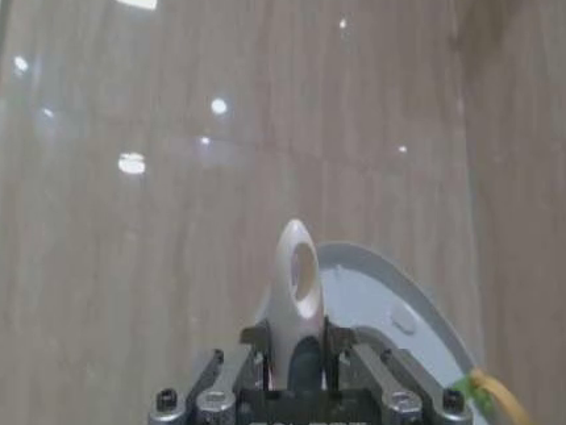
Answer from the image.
> So how far away from us is point (x=282, y=49) in this picture? (in inches) Round it. Just the number.
40
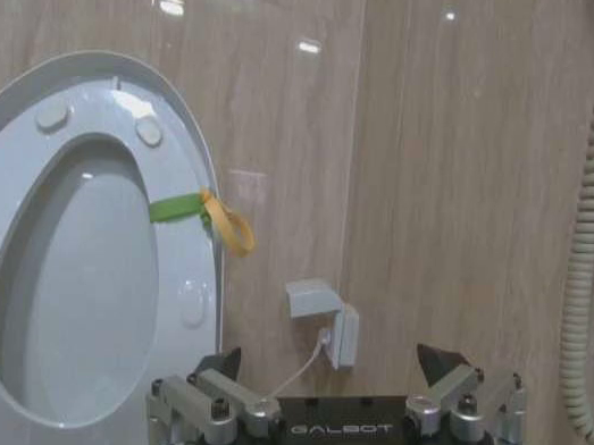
> So how far away from us is point (x=153, y=26) in this picture? (in inches) Round it. Just the number.
33
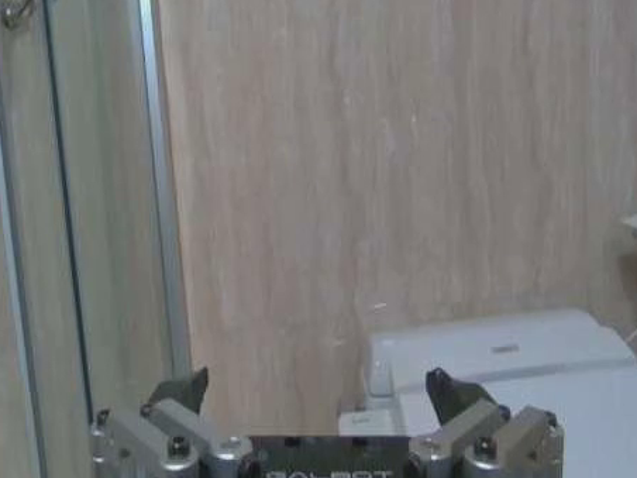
> So how far away from us is point (x=616, y=131) in this picture? (in inches) Round it. Just the number.
39
